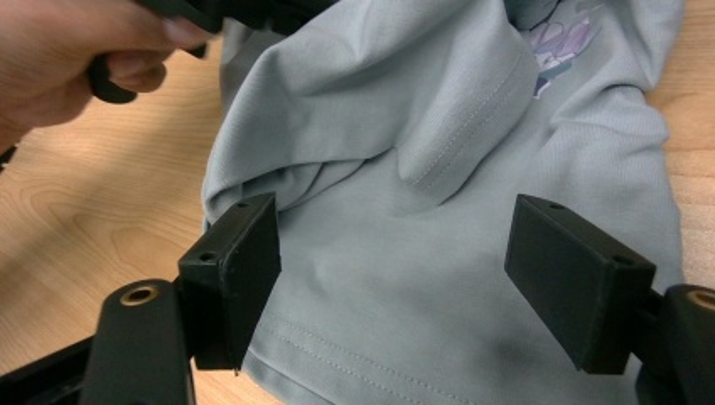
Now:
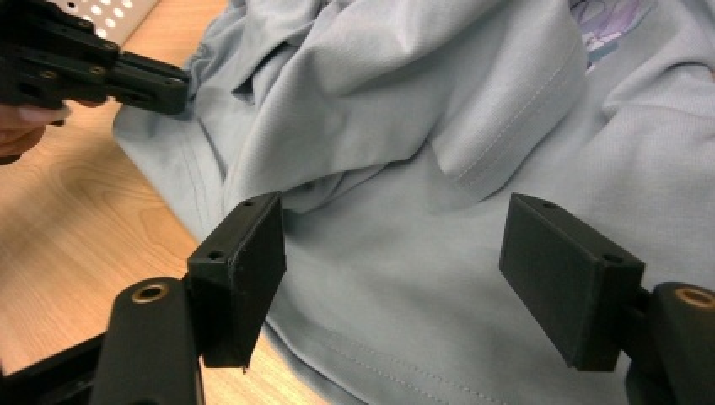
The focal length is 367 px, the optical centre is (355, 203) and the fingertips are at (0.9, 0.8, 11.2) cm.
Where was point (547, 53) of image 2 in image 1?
[490, 66]
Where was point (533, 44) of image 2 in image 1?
[477, 59]
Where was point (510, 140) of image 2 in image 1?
[461, 147]
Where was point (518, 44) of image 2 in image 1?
[463, 59]
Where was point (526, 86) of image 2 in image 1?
[473, 97]
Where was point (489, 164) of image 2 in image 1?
[443, 169]
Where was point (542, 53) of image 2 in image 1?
[485, 66]
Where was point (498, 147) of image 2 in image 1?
[450, 154]
